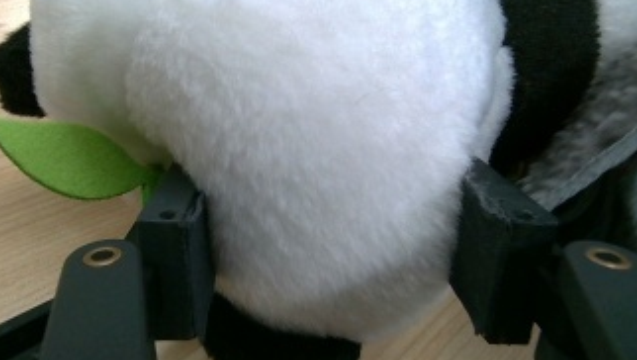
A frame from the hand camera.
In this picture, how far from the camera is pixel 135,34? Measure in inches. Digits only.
3.8
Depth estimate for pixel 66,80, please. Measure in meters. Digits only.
0.108
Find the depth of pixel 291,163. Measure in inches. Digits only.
3.1
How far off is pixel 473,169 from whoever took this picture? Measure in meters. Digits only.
0.091
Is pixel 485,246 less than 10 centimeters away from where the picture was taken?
yes
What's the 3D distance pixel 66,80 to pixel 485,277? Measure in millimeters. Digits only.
110
